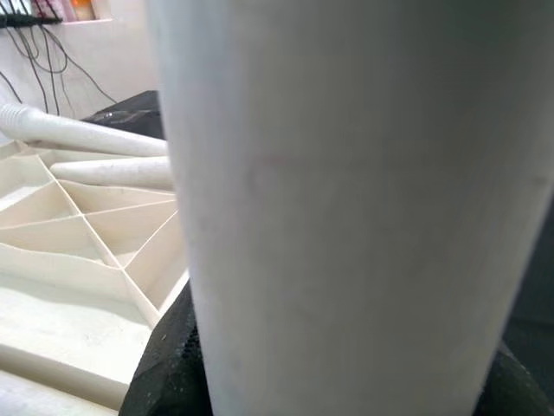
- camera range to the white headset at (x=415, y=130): No white headset in this image.
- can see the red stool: 0.
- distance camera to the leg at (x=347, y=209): 4.6 centimeters.
